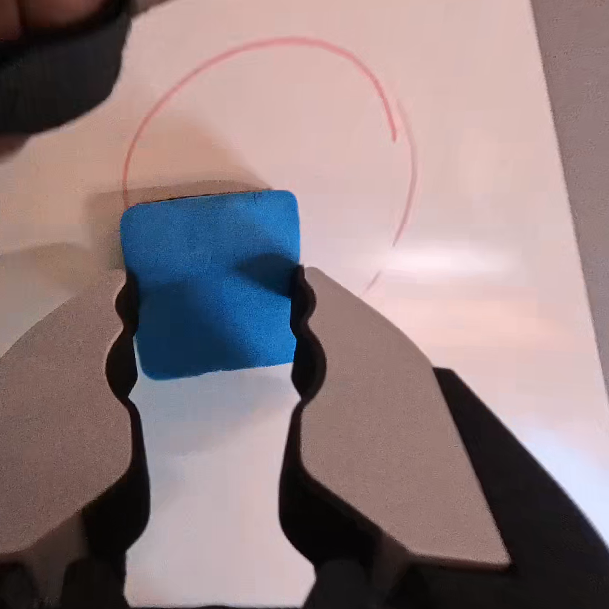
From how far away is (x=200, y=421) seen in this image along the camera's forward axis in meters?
0.166

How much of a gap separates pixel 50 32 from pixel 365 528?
0.303 feet

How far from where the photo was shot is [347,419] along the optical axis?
0.084 metres

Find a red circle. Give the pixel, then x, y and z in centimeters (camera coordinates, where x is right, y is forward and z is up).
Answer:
[269,161], at (-1.3, 15.3, 4.5)

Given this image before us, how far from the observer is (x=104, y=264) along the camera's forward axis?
0.473ft

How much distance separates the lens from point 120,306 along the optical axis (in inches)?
4.24

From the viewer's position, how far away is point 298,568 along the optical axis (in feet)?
0.626

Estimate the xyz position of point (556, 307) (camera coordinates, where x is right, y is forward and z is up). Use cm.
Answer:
(8.6, 19.5, -0.1)

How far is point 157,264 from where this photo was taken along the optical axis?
130mm

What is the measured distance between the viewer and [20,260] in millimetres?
137

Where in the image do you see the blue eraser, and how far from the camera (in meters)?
[210, 280], 0.134 meters

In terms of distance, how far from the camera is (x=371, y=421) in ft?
0.277

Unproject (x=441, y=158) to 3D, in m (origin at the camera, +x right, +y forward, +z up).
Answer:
(0.041, 0.169, 0.047)
